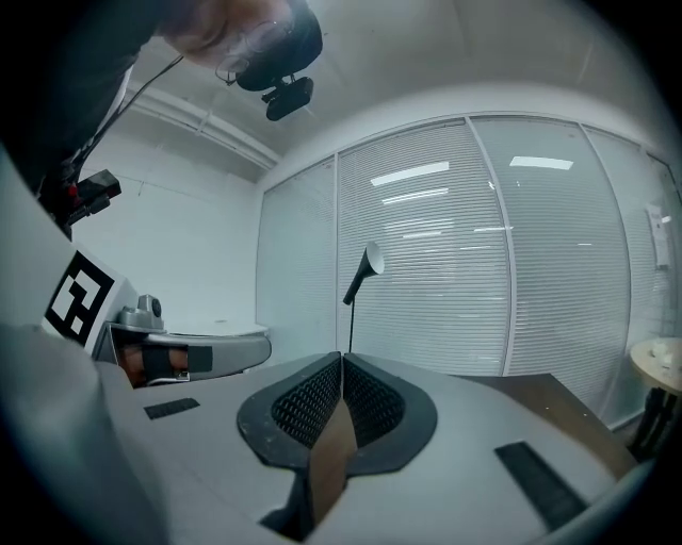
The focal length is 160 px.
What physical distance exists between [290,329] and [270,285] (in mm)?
492

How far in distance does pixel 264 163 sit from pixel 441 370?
255.2 cm

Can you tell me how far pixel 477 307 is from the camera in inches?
26.55

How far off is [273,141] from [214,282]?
80.58 inches

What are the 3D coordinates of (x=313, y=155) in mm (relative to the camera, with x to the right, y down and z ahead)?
(-269, -1163, 1343)

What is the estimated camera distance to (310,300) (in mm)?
1249

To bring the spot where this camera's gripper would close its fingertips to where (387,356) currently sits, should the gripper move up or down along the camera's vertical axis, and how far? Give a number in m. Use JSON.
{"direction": "down", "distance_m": 0.447}

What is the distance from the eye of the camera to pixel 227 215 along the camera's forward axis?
150.9cm

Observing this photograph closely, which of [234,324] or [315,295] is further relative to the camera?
[234,324]

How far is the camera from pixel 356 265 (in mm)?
1062

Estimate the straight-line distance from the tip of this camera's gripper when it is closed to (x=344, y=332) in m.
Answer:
1.032

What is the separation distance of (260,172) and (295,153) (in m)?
0.693

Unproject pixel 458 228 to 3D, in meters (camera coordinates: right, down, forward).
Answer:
(0.640, -0.256, 0.745)

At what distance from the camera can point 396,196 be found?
938mm

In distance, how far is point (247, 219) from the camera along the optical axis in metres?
1.696

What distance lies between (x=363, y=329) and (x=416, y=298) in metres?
0.384

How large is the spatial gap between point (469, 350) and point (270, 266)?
172.5 cm

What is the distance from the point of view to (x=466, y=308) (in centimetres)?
70.6

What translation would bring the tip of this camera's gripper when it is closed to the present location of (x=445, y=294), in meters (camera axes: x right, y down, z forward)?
(0.565, 0.050, 0.662)

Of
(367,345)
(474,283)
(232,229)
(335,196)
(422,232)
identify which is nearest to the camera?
(474,283)

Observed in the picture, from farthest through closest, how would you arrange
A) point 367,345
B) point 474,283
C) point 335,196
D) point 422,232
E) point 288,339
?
point 288,339
point 335,196
point 367,345
point 422,232
point 474,283

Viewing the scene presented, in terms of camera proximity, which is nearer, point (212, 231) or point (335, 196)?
point (335, 196)

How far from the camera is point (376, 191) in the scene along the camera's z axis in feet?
3.321

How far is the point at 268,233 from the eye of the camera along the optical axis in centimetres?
161.6

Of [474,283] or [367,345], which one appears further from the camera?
[367,345]

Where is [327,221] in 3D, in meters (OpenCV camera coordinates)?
(-0.107, -0.414, 1.209)

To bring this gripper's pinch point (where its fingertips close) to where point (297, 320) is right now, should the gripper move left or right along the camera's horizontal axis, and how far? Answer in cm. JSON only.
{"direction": "left", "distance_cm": 36.4}
